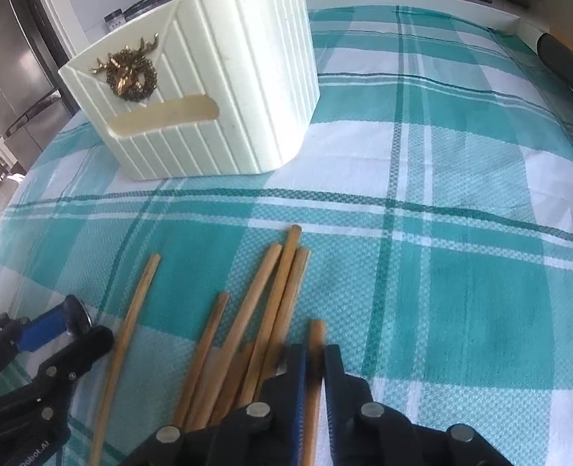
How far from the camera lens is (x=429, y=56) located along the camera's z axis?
274 mm

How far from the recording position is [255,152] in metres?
0.179

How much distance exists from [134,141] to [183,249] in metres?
0.094

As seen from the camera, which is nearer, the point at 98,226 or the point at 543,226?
the point at 543,226

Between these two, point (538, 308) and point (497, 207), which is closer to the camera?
point (538, 308)

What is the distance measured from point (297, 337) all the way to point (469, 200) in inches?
5.06

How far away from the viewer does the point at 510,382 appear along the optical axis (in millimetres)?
90

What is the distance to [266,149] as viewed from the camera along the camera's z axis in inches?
7.06

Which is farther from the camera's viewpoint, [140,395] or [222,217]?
[222,217]

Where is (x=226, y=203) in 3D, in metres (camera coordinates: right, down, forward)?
(-0.039, -0.020, 0.186)

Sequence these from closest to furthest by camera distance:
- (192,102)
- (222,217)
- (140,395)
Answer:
(140,395)
(192,102)
(222,217)

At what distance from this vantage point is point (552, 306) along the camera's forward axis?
0.103 metres

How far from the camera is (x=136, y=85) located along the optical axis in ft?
0.459

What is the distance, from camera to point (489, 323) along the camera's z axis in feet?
0.358

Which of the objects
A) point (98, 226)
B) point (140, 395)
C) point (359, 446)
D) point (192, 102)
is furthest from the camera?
point (98, 226)

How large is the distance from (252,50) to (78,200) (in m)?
0.238

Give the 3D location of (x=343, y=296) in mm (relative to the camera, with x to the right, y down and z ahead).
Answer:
(27, 30, 135)

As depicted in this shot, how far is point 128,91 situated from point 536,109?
0.352 meters

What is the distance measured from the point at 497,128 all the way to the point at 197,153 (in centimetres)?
23.2

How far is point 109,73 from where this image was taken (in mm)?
134

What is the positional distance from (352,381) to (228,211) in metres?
0.129

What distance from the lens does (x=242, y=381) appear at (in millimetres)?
121

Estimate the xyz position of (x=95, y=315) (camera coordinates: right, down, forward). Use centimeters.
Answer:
(-13.1, 5.0, 16.1)
